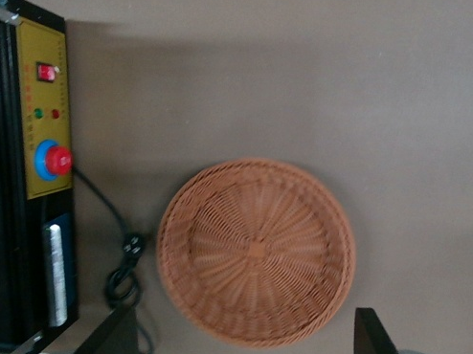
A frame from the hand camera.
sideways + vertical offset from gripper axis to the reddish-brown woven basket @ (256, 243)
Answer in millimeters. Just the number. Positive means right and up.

[-17, -95]

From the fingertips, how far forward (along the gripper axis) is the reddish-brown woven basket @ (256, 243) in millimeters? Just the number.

409

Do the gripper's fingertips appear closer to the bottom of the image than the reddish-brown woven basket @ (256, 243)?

yes

